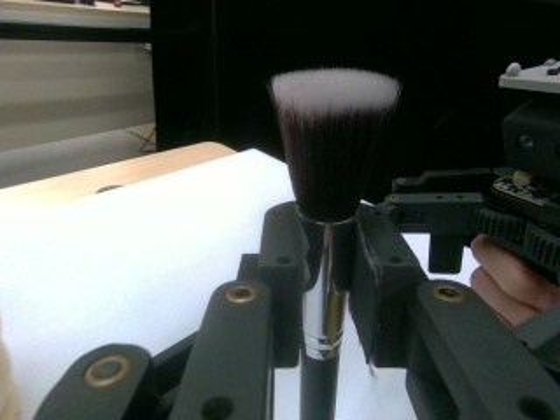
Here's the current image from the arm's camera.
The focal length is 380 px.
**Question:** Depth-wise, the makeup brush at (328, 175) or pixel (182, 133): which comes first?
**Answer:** The makeup brush at (328, 175).

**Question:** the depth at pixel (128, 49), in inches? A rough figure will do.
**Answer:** 64 inches.

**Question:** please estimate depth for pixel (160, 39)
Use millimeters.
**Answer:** 1263 millimeters.

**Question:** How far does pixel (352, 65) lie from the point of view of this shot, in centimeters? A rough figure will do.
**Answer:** 113 centimeters.

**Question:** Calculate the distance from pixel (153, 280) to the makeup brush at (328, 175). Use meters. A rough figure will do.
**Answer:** 0.31 meters.

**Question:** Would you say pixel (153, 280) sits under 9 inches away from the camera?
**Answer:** No.

